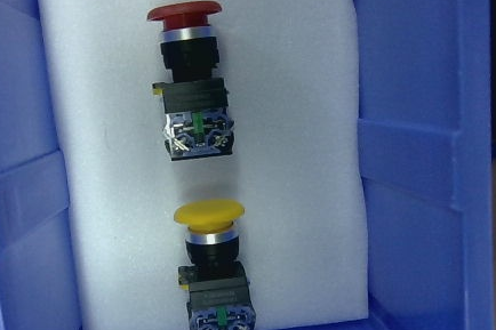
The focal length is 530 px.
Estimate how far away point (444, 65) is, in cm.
20.2
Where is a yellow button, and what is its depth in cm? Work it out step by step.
Pixel: (206, 216)
Edges: (174, 216), (240, 216)
Size in the image = 240 - 174 = 66 px
Physical size ≈ 3.5 cm
Depth = focal length · physical size / size in the image = 530 · 3.5 / 66 = 28.1 cm
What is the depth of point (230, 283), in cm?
28.1
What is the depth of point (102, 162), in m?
0.298
